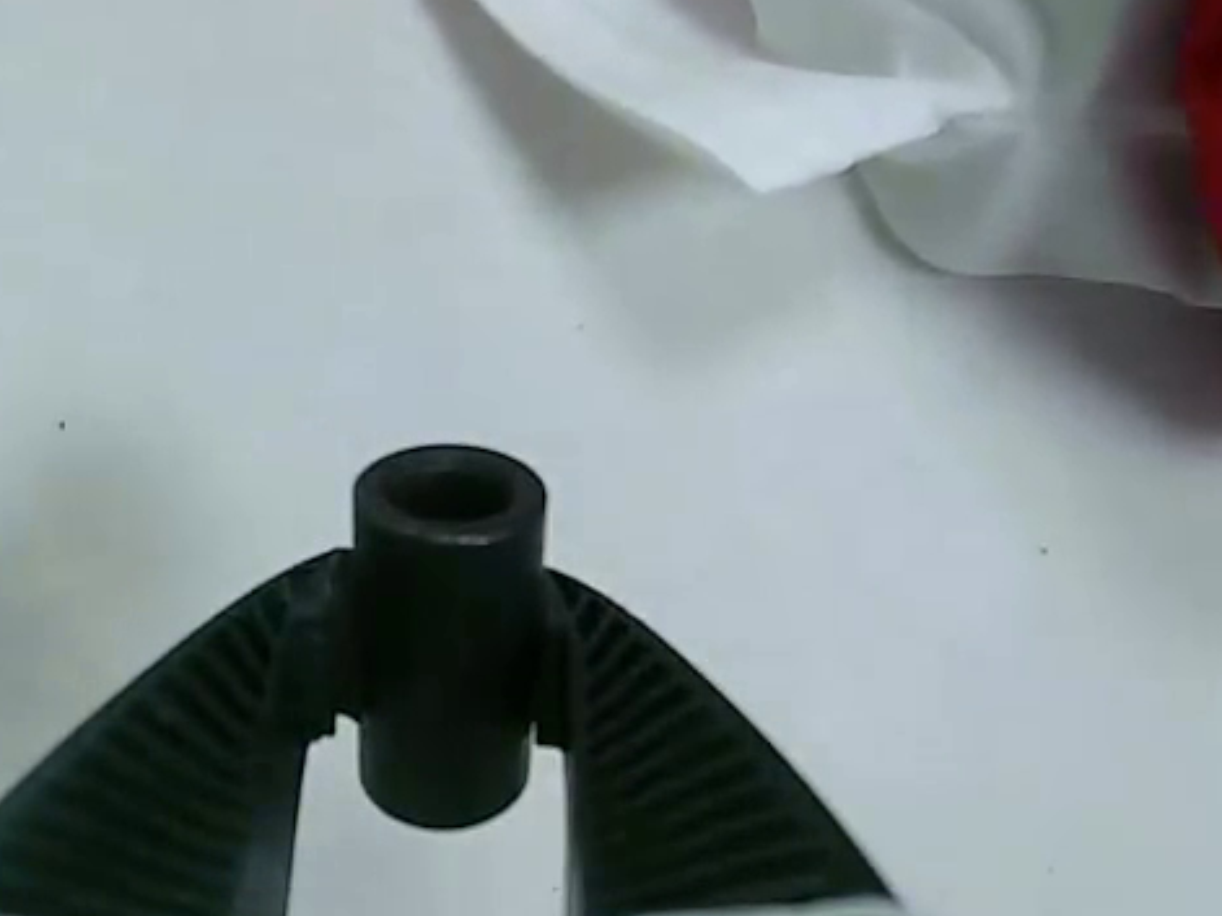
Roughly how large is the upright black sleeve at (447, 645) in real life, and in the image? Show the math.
Physical size ≈ 4.4 cm
Endpoints: (441, 829), (454, 448)
Apparent size = √((454 - 441)² + (829 - 448)²) = 381 px
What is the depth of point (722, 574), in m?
0.202
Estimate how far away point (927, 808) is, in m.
0.209
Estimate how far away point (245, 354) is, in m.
0.191
